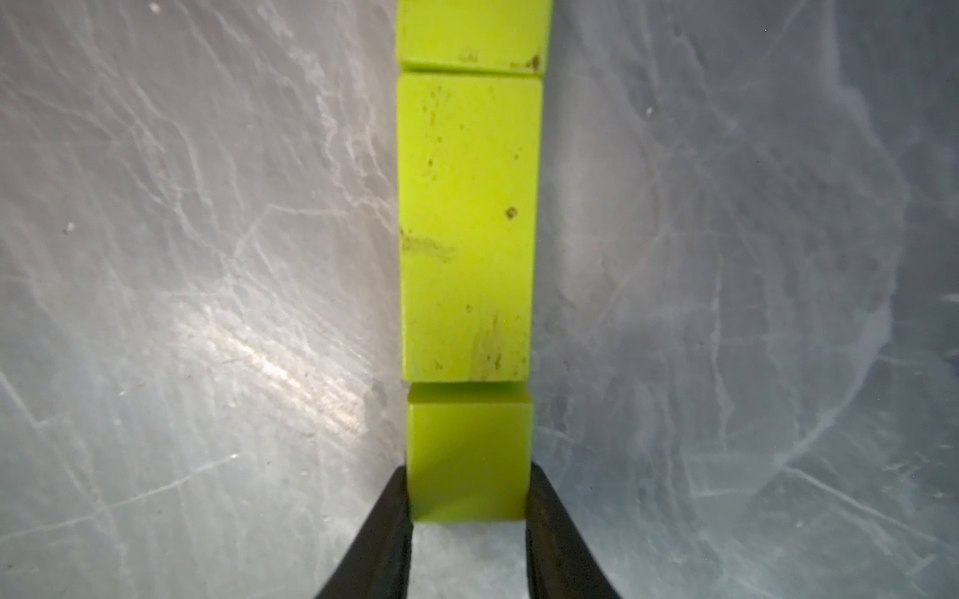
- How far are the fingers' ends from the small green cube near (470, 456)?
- 2.0 centimetres
